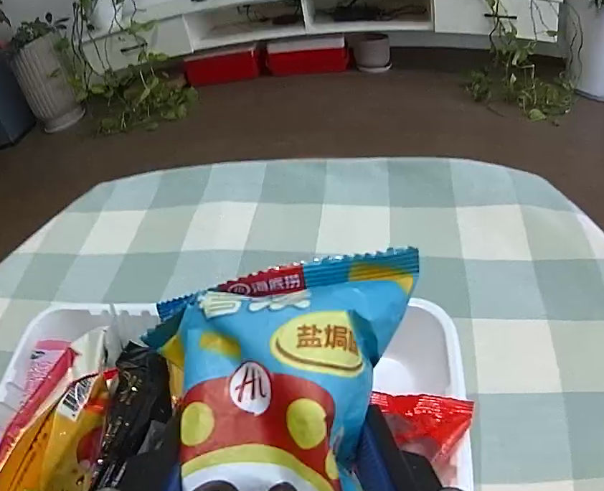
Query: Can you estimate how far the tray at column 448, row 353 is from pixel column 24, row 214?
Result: 168.1 cm
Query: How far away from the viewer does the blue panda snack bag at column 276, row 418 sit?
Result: 8.8 cm
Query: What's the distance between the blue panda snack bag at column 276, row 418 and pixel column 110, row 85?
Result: 205.9 cm
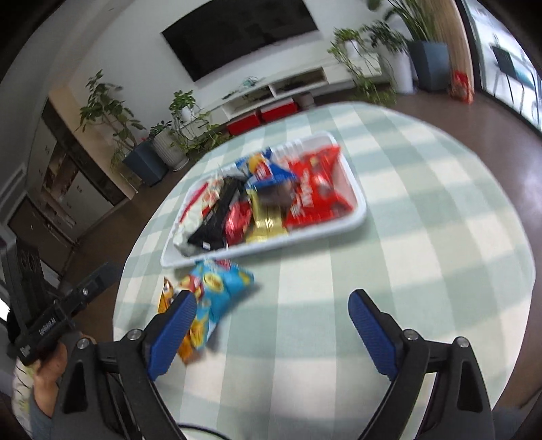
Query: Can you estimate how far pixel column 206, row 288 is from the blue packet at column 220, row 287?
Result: 1.3 cm
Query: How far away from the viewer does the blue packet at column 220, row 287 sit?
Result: 19.3 cm
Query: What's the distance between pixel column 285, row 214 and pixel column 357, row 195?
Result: 8.5 cm
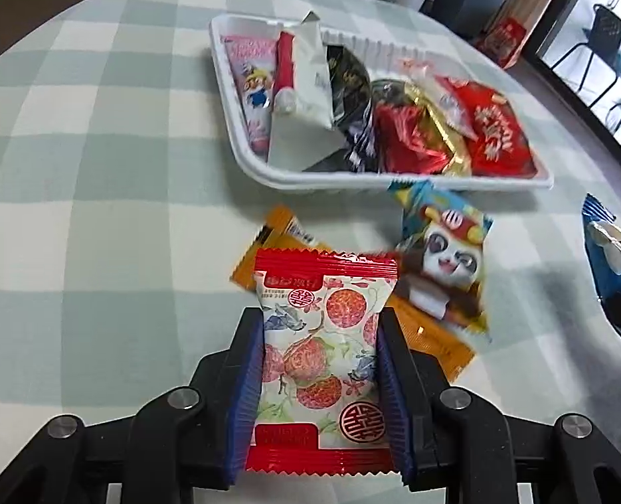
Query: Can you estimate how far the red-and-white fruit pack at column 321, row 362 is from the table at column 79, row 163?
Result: 21.0 cm
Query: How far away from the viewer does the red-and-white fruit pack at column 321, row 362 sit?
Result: 10.9 cm
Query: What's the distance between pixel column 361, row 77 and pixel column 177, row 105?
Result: 14.8 cm
